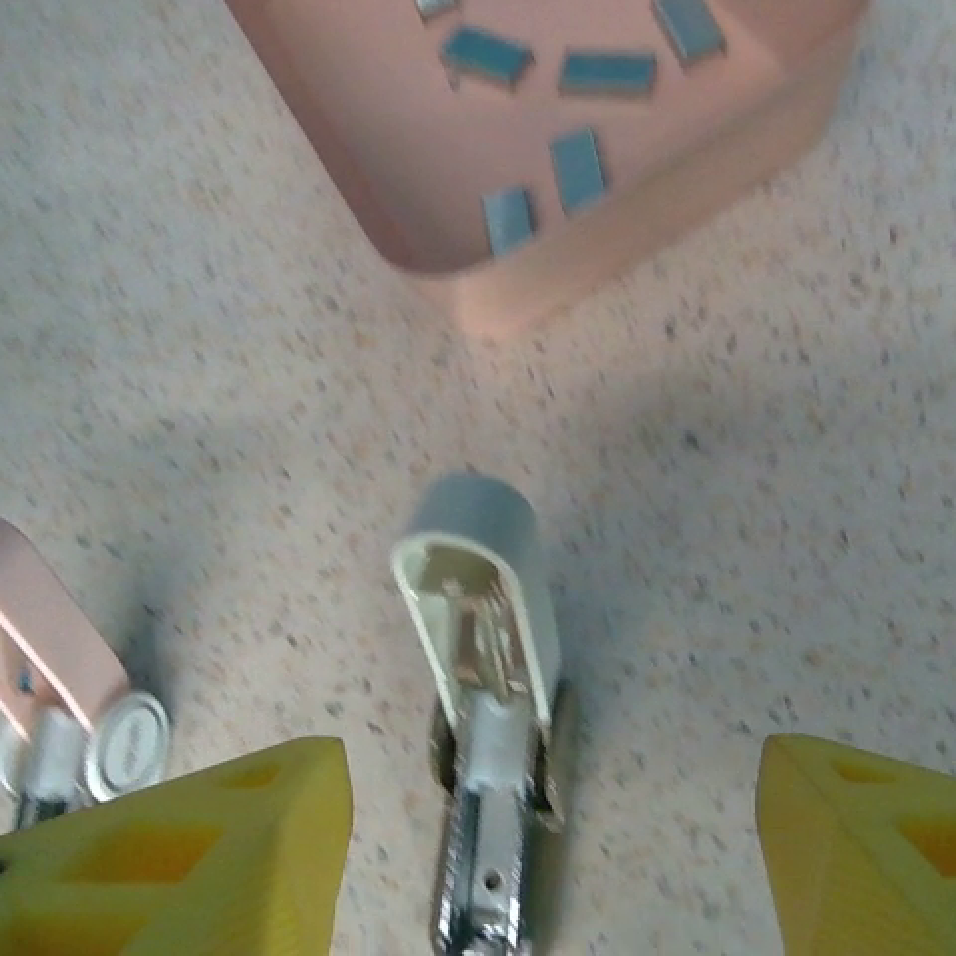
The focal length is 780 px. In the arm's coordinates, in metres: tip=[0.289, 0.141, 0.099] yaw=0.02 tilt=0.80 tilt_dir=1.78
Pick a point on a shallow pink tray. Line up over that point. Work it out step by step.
Shallow pink tray: at (411, 148)
Spot straight below the gripper: (629, 761)
Gap right in the image ≈ -0.056 m
Gap up in the image ≈ 0.176 m
Image right, in the arm's axes = (cos(yaw), sin(yaw)) = (cos(0.02), sin(0.02)) = (1.000, 0.020)
Image up, in the arm's axes = (-sin(yaw), cos(yaw)) = (-0.020, 1.000)
Move = gap right × image right + gap up × image up = -0.056 × (1.000, 0.020) + 0.176 × (-0.020, 1.000) = (-0.060, 0.175) m
Target = tip + move = (0.289, 0.141) + (-0.060, 0.175) = (0.229, 0.316) m
Length of the move = √((-0.060)² + 0.175²) = 0.185 m
Lined up to begin with (within 0.02 m)? 0.185 ≥ 0.02, so no
